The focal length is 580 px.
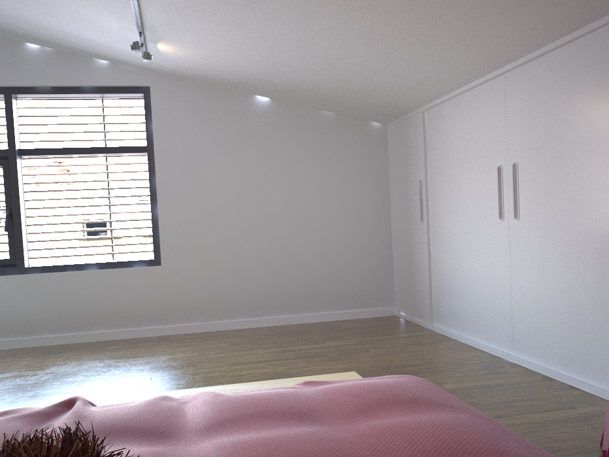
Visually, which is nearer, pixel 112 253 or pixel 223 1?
pixel 223 1

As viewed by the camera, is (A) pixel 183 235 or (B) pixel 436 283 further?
(A) pixel 183 235

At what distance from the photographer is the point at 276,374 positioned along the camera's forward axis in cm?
345

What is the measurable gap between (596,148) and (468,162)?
1.22m

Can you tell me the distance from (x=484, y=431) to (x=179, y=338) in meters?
3.83

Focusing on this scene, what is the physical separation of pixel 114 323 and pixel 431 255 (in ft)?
8.85

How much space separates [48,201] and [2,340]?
1.20 m

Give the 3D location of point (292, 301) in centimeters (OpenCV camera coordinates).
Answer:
(-11, 65, 518)

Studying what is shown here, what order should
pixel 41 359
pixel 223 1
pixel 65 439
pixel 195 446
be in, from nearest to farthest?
pixel 65 439 → pixel 195 446 → pixel 223 1 → pixel 41 359

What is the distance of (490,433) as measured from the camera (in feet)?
3.93

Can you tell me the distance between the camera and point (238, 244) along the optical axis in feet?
16.6

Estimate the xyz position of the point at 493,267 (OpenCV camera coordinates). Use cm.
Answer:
(121, 25, 372)

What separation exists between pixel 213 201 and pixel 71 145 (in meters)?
1.29

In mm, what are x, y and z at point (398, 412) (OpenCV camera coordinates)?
(219, 427, 1327)

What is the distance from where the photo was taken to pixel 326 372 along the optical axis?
346 centimetres

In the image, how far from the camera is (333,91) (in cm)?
457

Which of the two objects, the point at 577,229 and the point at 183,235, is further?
the point at 183,235

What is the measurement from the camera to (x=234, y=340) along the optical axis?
457 centimetres

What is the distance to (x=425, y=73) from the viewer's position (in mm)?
3810

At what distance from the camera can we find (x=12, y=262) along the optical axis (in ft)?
15.7

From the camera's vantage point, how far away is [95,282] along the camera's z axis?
4.81 metres

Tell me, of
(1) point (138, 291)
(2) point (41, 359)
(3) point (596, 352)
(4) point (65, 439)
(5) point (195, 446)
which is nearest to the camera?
(4) point (65, 439)

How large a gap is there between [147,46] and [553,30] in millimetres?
2739
